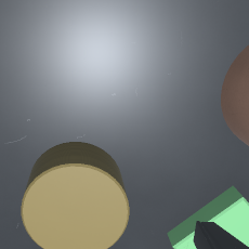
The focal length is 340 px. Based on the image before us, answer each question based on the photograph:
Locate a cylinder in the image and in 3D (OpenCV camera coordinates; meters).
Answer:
(75, 201), at (-0.025, 0.039, 0.171)

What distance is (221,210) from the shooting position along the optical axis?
0.674 ft

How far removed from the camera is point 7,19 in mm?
171

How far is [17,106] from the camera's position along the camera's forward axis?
0.185m

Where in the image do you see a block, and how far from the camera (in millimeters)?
(227, 217), 205 millimeters

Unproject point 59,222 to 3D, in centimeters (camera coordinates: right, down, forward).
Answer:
(-3.4, 5.1, 17.4)

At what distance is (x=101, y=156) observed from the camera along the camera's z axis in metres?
0.186

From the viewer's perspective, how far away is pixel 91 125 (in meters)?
0.194

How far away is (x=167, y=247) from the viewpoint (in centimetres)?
22.5

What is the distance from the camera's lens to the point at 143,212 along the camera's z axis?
0.707 feet

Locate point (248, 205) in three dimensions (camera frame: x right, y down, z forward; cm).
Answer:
(6.8, 4.5, 20.4)

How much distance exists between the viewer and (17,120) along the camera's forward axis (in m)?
0.188
